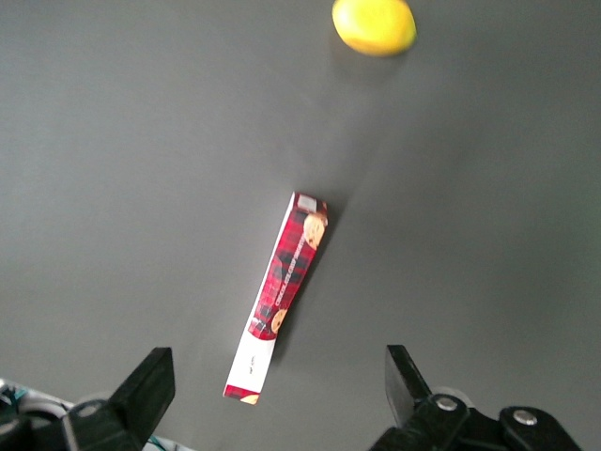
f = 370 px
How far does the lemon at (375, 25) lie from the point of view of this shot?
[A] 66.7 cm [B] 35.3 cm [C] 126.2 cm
B
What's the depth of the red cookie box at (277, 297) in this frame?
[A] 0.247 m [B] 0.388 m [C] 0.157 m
B
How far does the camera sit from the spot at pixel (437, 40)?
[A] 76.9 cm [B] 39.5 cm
B
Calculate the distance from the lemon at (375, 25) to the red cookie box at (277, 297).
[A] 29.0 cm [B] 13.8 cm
A
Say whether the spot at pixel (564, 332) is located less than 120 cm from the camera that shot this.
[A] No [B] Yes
B
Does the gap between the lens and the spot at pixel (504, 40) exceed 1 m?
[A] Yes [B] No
B
